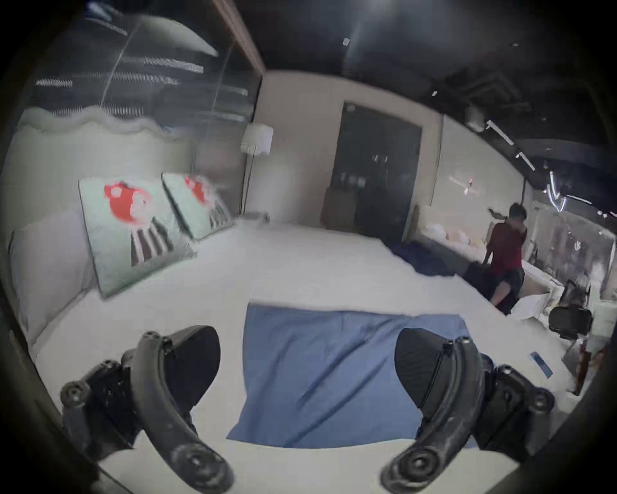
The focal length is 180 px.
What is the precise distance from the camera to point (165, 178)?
0.699 metres

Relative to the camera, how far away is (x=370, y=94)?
2.228 meters

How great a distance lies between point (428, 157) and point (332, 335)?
3.511 m

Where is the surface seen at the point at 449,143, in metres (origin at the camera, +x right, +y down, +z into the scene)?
(2.643, -1.947, 2.407)

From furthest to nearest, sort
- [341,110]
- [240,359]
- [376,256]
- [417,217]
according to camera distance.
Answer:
1. [417,217]
2. [341,110]
3. [376,256]
4. [240,359]

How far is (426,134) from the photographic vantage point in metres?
2.418

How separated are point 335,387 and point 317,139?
2.963m

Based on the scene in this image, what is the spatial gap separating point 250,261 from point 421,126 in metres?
3.548

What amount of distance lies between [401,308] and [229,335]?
0.506m

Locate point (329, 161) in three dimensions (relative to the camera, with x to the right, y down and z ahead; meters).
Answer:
(0.327, -1.339, 2.635)

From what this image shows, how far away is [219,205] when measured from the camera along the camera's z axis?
3.262ft

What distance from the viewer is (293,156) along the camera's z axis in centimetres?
259.2

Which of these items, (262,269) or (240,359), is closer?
(240,359)

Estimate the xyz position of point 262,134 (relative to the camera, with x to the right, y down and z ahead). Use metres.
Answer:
(-0.535, -1.306, 1.827)

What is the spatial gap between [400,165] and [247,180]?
251.5 cm

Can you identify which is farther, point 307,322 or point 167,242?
point 167,242

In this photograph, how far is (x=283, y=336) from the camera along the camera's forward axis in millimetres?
368

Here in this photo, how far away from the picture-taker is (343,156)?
2.611 metres

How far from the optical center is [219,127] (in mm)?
1580

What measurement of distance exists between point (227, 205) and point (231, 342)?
2.248 meters

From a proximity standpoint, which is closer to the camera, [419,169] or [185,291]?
[185,291]

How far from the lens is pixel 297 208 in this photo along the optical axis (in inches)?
112.09

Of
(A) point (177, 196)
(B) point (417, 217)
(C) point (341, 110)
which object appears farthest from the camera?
(B) point (417, 217)
